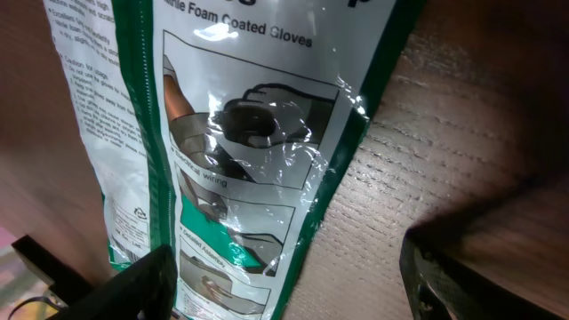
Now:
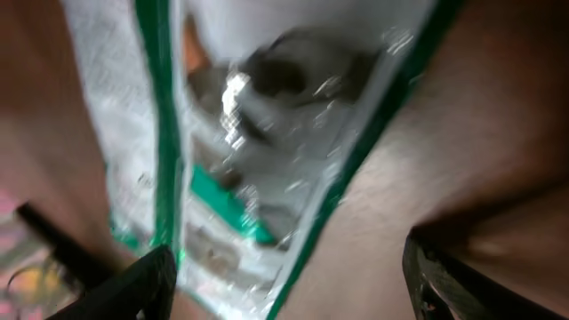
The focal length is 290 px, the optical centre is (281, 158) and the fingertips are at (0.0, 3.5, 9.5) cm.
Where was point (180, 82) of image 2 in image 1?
[165, 126]
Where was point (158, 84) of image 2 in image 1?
[147, 127]
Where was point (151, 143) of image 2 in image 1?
[144, 178]
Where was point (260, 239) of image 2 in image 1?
[248, 265]
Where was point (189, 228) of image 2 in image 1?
[183, 257]
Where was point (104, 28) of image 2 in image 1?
[97, 77]
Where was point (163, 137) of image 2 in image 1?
[154, 173]
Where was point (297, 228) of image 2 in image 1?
[282, 253]
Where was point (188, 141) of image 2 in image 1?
[176, 177]
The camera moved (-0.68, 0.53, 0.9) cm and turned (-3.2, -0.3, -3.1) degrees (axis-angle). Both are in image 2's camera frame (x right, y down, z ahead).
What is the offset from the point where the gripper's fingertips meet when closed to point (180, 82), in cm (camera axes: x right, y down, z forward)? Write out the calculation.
Match in image 1: (165, 126)
Lens distortion: small
Without the rotation = (165, 126) rotated by (3.2, 0.3, 3.1) degrees = (168, 103)
Parallax in y = 103 - 82 = 21 px
Pixels from centre = 103 - 158 = -55 px
Depth = (focal length * move down - pixels from centre * move ahead) / parallax = (290 * 0.53 - (-55) * 0.9) / 21 = (153.7 - (-49.5)) / 21 = 203.2 / 21 = 9.7 cm
Right of the camera = (x - centre x) * depth / focal length = (180 - 281) * 9.7 / 290 = -3.4 cm
Down from the camera = (y - centre y) * depth / focal length = (82 - 158) * 9.7 / 290 = -2.5 cm
Offset = (right, down, depth) - fingertips = (-3.4, -2.5, 9.7) - (0.0, 3.5, 9.5) = (-3.4, -6.0, 0.2) cm
Is that point where the fingertips would close? no
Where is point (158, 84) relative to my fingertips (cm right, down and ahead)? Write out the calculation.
Match in image 1: (147, 127)
Lens distortion: small
Without the rotation = (147, 127) rotated by (3.2, 0.3, 3.1) degrees = (150, 103)
Parallax in y = 103 - 84 = 19 px
Pixels from centre = 103 - 158 = -55 px
Depth = (focal length * move down - pixels from centre * move ahead) / parallax = (290 * 0.53 - (-55) * 0.9) / 19 = (153.7 - (-49.5)) / 19 = 203.2 / 19 = 10.7 cm
Right of the camera = (x - centre x) * depth / focal length = (158 - 281) * 10.7 / 290 = -4.5 cm
Down from the camera = (y - centre y) * depth / focal length = (84 - 158) * 10.7 / 290 = -2.7 cm
Offset = (right, down, depth) - fingertips = (-4.5, -2.7, 10.7) - (0.0, 3.5, 9.5) = (-4.5, -6.2, 1.2) cm
Is that point where the fingertips would close? no
